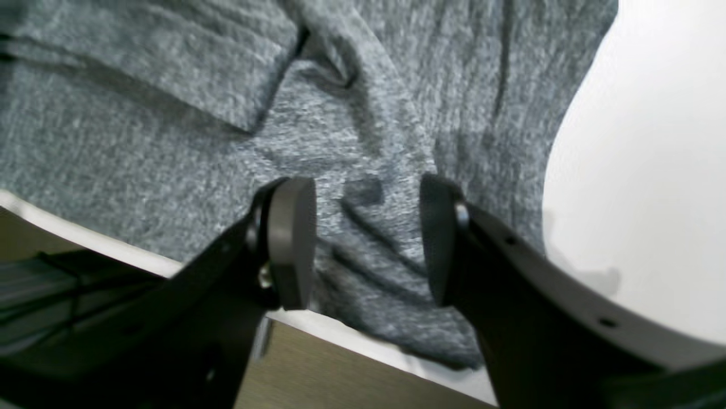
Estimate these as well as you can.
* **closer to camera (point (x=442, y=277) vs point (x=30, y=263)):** Point (x=442, y=277)
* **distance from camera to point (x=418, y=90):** 0.180 m
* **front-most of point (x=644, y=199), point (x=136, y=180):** Point (x=644, y=199)
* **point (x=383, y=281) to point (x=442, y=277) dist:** 0.095 m
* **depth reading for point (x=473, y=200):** 0.181 m
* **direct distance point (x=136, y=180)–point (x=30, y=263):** 0.187 m
